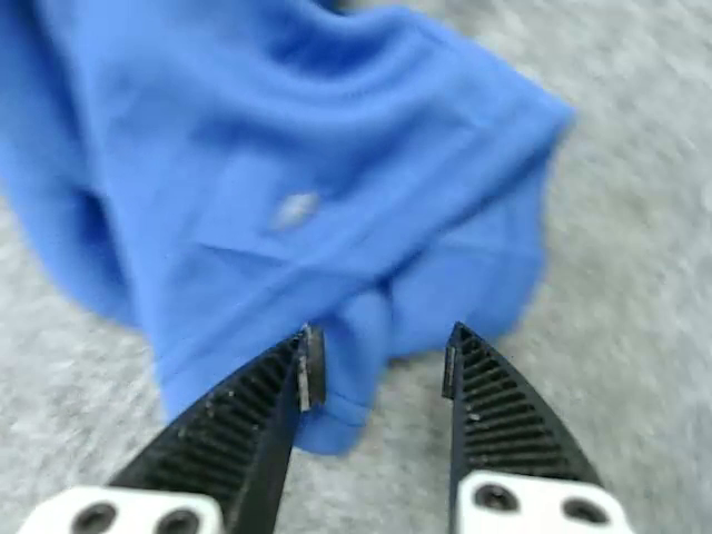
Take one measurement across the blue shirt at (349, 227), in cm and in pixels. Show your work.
Physical span: about 12.9 cm
Edge pixels: (23, 227), (541, 227)
Span in the image = 541 - 23 = 518 px
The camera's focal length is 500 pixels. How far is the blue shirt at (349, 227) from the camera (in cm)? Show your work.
Depth = focal length * physical span / span in the image = 500 * 12.9 / 518 = 12.5 cm
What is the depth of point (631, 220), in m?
0.152
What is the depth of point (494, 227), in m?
0.128
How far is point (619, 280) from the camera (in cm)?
15.1
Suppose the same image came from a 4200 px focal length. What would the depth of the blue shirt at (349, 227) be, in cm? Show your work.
Depth = focal length * physical span / span in the image = 4200 * 12.9 / 518 = 104.6 cm
